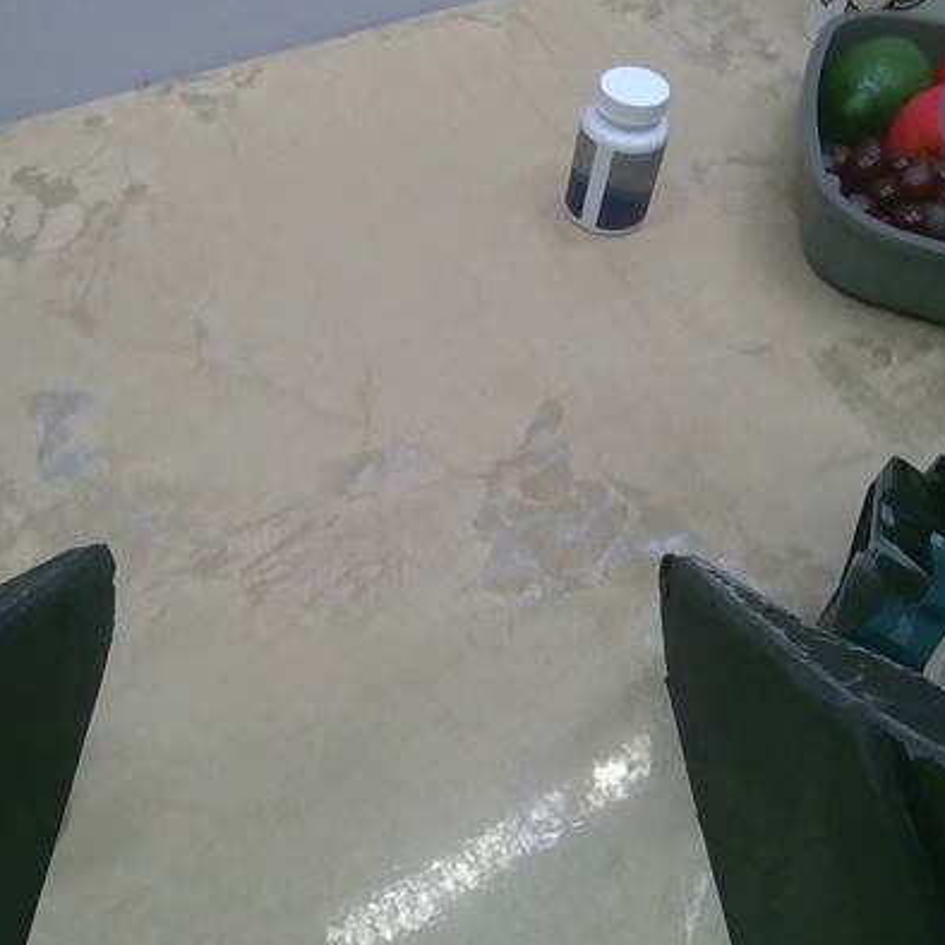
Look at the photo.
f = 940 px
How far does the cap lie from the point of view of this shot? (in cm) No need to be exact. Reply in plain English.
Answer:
In camera coordinates, the cap has a depth of 51 cm.
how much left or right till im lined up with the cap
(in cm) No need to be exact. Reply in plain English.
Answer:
The lateral shift required before the jaws line up with the cap is 12 cm right.
